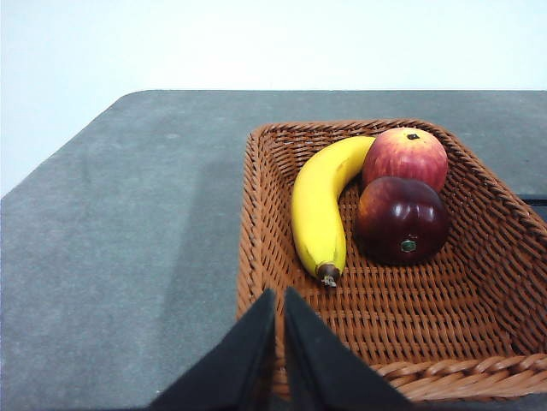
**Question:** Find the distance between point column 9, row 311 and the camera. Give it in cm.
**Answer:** 26.5 cm.

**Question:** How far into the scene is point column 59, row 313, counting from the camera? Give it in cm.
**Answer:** 26.4 cm.

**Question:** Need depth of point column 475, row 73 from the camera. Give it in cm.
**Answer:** 72.2 cm.

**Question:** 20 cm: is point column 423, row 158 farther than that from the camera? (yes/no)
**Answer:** Yes.

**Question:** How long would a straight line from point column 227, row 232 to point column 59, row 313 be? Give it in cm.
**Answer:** 13.9 cm.

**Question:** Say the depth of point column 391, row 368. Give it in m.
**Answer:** 0.166 m.

